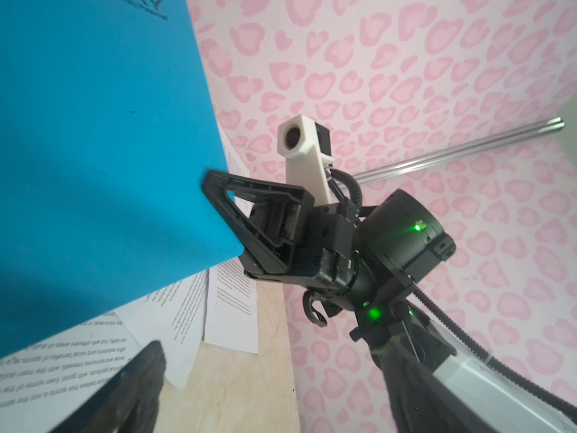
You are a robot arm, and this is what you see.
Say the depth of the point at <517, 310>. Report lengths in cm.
roughly 70.3 centimeters
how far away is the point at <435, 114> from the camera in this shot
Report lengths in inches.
roughly 28.8 inches
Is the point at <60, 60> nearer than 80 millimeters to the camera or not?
no
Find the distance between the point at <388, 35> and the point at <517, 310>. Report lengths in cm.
roughly 74.2 centimeters
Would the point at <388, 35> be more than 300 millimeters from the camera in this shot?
yes
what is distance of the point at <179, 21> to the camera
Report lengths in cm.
roughly 15.5 centimeters
